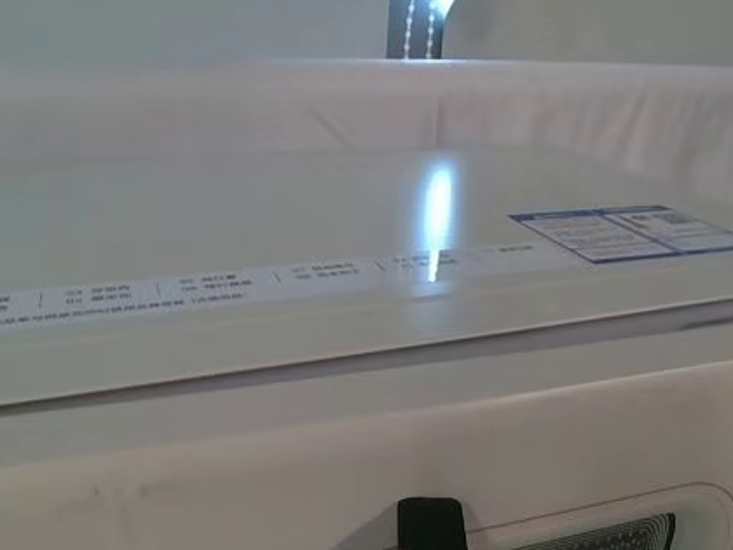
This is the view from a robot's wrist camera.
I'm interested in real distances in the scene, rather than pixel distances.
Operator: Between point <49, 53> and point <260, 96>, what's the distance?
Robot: 25.9 centimetres.
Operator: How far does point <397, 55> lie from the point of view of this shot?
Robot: 73.6 centimetres.
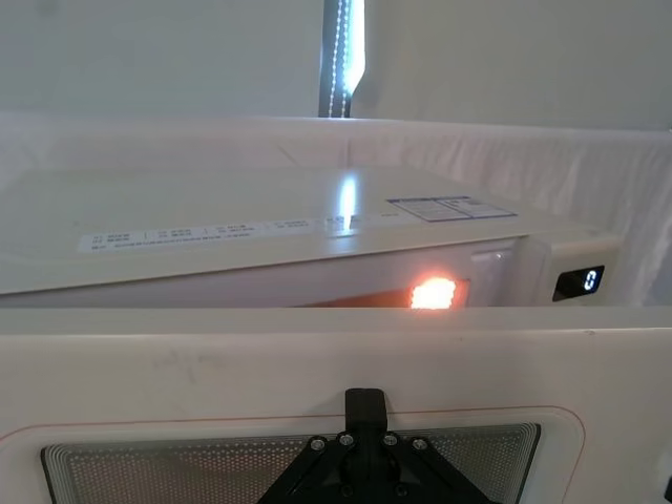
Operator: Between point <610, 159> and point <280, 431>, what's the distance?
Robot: 94.3 centimetres.
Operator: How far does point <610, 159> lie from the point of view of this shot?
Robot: 85.7 centimetres.
